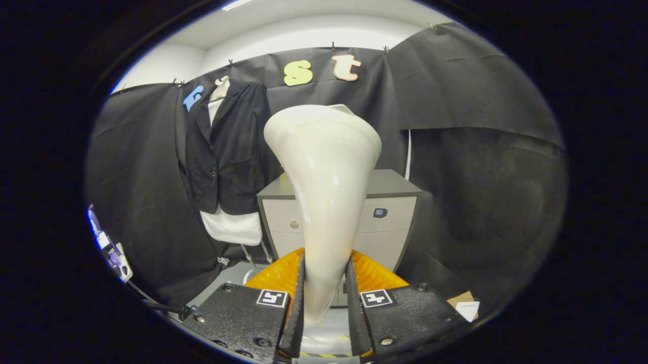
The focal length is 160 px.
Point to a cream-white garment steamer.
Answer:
(324,172)

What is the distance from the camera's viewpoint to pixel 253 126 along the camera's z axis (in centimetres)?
52.3

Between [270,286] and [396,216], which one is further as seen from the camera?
[396,216]

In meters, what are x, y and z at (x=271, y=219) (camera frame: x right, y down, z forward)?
(-0.196, 0.137, 0.521)

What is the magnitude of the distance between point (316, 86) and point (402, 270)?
168.7 centimetres

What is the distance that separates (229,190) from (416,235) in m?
1.121

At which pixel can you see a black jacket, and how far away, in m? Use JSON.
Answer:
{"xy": [228, 151], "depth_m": 0.515}

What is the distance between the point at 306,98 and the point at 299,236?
901 millimetres

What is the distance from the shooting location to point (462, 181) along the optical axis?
0.558m

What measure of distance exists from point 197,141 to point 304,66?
2.771 feet

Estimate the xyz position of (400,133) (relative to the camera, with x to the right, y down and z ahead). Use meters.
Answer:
(0.468, -0.377, 0.943)

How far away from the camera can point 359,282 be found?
0.081 meters

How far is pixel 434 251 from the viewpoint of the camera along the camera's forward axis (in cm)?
75.0

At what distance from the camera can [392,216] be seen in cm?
50.5

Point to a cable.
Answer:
[139, 290]

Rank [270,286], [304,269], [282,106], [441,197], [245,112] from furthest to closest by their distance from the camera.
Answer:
[282,106]
[441,197]
[245,112]
[304,269]
[270,286]

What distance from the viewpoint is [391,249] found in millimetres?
567

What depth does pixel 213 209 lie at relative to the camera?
55.2 centimetres

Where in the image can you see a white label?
[466, 306]

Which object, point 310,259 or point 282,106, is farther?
point 282,106

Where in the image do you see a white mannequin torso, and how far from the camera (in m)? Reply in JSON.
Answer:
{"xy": [233, 227], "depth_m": 0.595}

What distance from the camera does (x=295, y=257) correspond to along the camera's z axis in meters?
0.116
